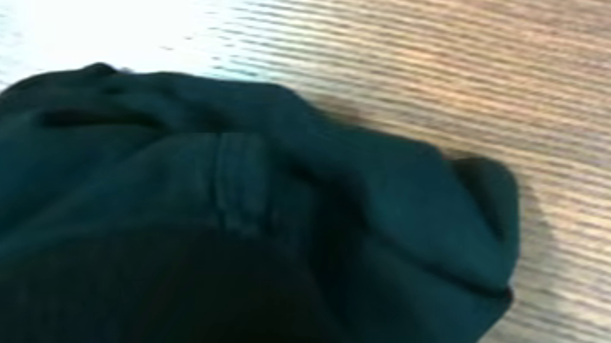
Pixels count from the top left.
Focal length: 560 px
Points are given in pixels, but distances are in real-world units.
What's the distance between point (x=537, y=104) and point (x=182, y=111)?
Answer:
Around 10.3 cm, point to point.
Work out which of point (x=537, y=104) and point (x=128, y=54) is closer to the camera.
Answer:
Point (x=537, y=104) is the nearer one.
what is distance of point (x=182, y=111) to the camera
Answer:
Maybe 16.5 cm.
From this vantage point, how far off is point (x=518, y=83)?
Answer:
Close to 16.5 cm.
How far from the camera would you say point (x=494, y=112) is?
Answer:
I'd estimate 16.7 cm.
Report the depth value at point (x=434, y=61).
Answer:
Around 17.0 cm.
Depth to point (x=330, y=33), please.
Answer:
The camera is 17.5 cm from point (x=330, y=33).
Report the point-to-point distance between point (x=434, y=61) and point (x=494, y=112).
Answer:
2.3 cm
